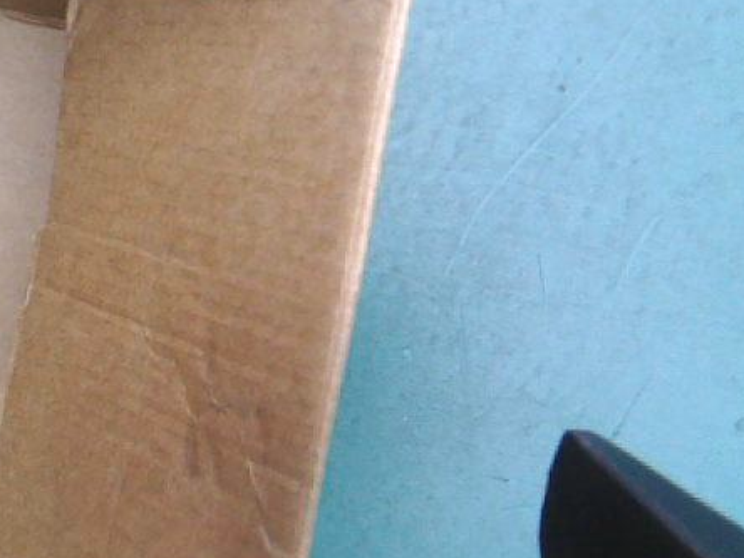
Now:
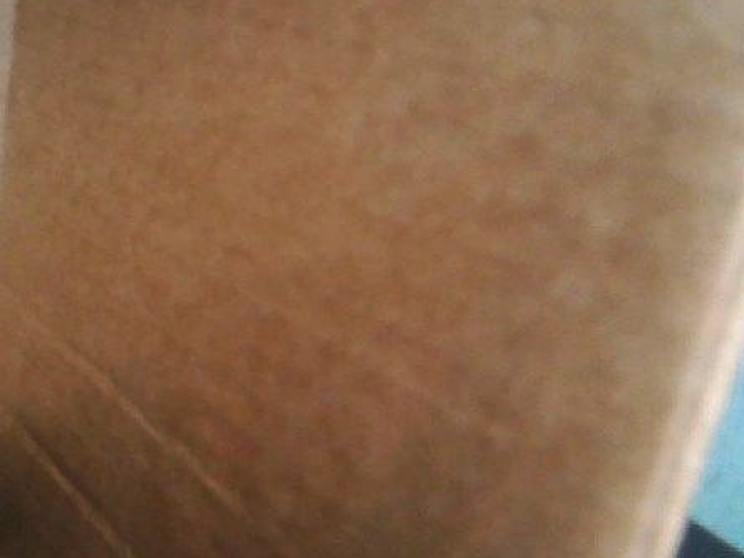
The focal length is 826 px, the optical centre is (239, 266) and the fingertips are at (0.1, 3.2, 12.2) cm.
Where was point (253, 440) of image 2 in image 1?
[212, 236]
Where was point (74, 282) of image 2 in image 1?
[107, 199]
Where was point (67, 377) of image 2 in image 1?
[103, 254]
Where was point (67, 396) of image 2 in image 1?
[104, 264]
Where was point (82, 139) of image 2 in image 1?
[111, 121]
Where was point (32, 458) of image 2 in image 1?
[81, 310]
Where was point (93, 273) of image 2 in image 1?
[118, 190]
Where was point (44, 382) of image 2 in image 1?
[87, 264]
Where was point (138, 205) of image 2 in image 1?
[146, 145]
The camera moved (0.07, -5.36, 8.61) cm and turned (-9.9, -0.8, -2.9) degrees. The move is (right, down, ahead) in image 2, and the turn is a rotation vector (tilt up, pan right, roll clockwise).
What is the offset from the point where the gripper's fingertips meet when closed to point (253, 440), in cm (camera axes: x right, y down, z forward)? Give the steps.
In image 1: (212, 236)
Lens distortion: small
Corrected for the turn = (212, 236) rotated by (9.9, 0.8, 2.9) degrees = (228, 90)
Parallax in y = 90 − 440 = -350 px
Pixels from centre = 90 − 266 = -176 px
Depth = (focal length × move down − pixels from centre × move ahead) / parallax = (826 × (-5.36) − (-176) × 8.61) / (-350) = (-4427.36 − (-1515.36)) / (-350) = -2912 / (-350) = 8.3 cm
Right of the camera = (x − centre x) × depth / focal length = (253 − 239) × 8.3 / 826 = 0.1 cm
Down from the camera = (y − centre y) × depth / focal length = (440 − 266) × 8.3 / 826 = 1.7 cm
From the fingertips = (right, down, depth) − fingertips = (0.1, 1.7, 8.3) − (0.1, 3.2, 12.2) = (0.0, -1.5, -3.9) cm
Would closing now pinch that exact spot? no
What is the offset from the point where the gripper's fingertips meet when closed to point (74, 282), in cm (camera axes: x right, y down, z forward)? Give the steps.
In image 1: (107, 199)
Lens distortion: small
Corrected for the turn = (107, 199) rotated by (9.9, 0.8, 2.9) degrees = (122, 46)
Parallax in y = 46 − 282 = -236 px
Pixels from centre = 46 − 266 = -220 px
Depth = (focal length × move down − pixels from centre × move ahead) / parallax = (826 × (-5.36) − (-220) × 8.61) / (-236) = (-4427.36 − (-1894.2)) / (-236) = -2533.16 / (-236) = 10.7 cm
Right of the camera = (x − centre x) × depth / focal length = (74 − 239) × 10.7 / 826 = -2.1 cm
Down from the camera = (y − centre y) × depth / focal length = (282 − 266) × 10.7 / 826 = 0.2 cm
From the fingertips = (right, down, depth) − fingertips = (-2.1, 0.2, 10.7) − (0.1, 3.2, 12.2) = (-2.2, -3.0, -1.5) cm
Would closing now pinch that exact spot? no
